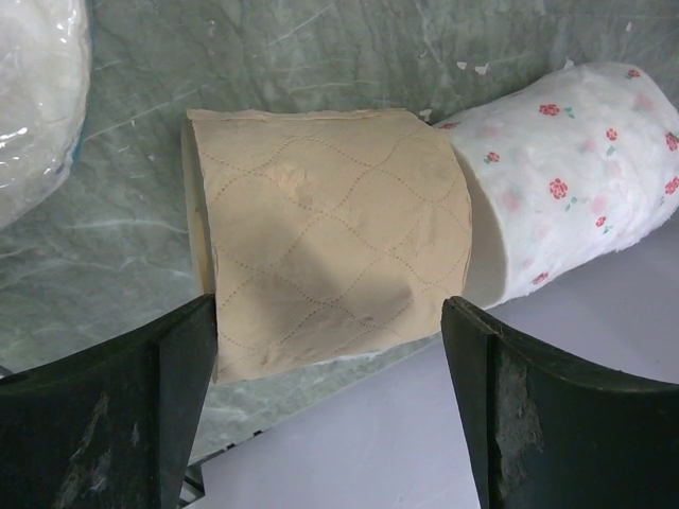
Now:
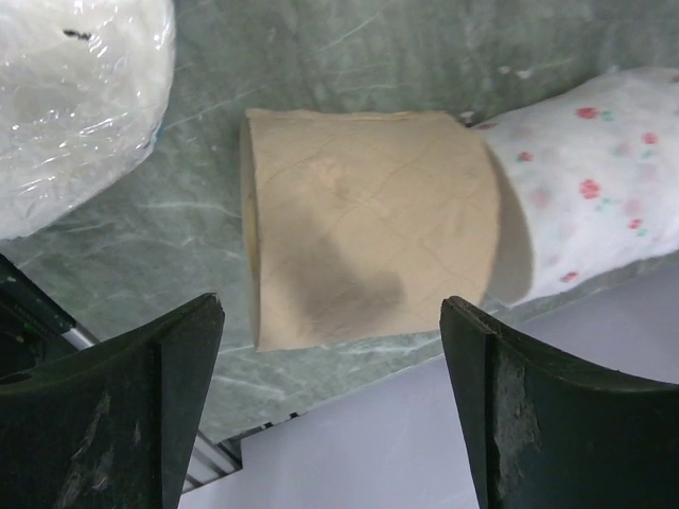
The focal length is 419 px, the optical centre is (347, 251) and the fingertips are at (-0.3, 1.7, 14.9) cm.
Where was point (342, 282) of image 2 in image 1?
[310, 302]
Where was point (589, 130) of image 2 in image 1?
[554, 128]
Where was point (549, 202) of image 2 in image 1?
[519, 203]
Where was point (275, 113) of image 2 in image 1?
[221, 114]
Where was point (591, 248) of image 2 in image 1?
[561, 248]
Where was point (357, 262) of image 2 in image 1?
[326, 279]
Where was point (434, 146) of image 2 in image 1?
[401, 147]
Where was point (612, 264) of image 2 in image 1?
[580, 262]
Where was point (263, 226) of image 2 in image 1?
[217, 244]
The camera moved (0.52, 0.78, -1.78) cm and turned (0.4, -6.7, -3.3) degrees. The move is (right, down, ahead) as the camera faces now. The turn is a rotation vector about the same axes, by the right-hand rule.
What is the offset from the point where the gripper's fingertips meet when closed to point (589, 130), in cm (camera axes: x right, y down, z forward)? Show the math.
Match in image 1: (554, 128)
Lens distortion: small
Corrected for the turn = (554, 128) rotated by (-0.4, 6.7, 3.3) degrees = (626, 137)
Disparity in x = 626 - 589 = 37 px
Pixels from centre = 626 - 347 = 279 px
Depth = (focal length * move right - pixels from centre * move ahead) / disparity = (419 * 0.52 - 279 * (-1.78)) / 37 = (217.88 - (-496.62)) / 37 = 714.5 / 37 = 19.3 cm
Right of the camera: about 11.3 cm
Down from the camera: about -5.6 cm
Offset = (right, down, depth) - fingertips = (11.3, -5.6, 19.3) - (-0.3, 1.7, 14.9) = (11.6, -7.3, 4.4) cm
Between the fingers? no
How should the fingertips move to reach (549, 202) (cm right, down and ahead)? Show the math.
Match in image 1: (519, 203)
Lens distortion: small
Corrected for the turn = (519, 203) rotated by (-0.4, 6.7, 3.3) degrees = (582, 215)
Disparity in x = 582 - 549 = 33 px
Pixels from centre = 582 - 347 = 235 px
Depth = (focal length * move right - pixels from centre * move ahead) / disparity = (419 * 0.52 - 235 * (-1.78)) / 33 = (217.88 - (-418.3)) / 33 = 636.18 / 33 = 19.3 cm
Right of the camera = (x - centre x) * depth / focal length = (549 - 347) * 19.3 / 419 = 9.3 cm
Down from the camera = (y - centre y) * depth / focal length = (202 - 251) * 19.3 / 419 = -2.3 cm
Offset = (right, down, depth) - fingertips = (9.3, -2.3, 19.3) - (-0.3, 1.7, 14.9) = (9.6, -4.0, 4.4) cm
Between the fingers? no
